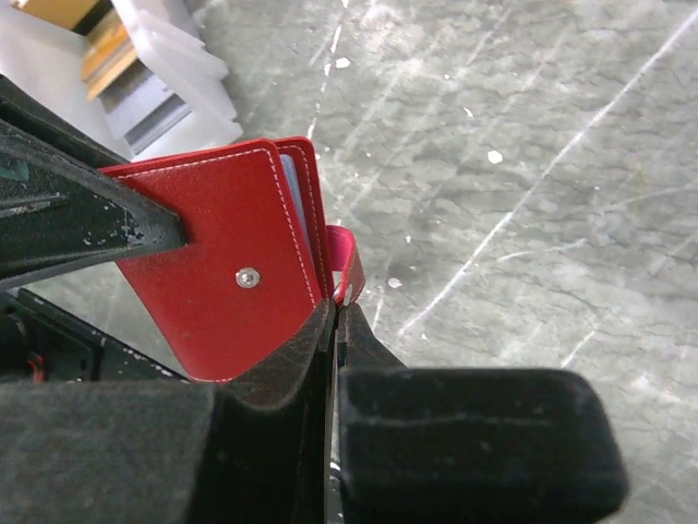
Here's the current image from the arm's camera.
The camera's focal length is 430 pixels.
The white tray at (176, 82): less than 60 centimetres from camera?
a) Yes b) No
a
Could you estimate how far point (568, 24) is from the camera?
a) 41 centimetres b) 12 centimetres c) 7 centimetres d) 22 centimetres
d
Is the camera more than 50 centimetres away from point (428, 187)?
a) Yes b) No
b
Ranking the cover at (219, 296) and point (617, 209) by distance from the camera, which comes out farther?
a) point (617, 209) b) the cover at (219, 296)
a
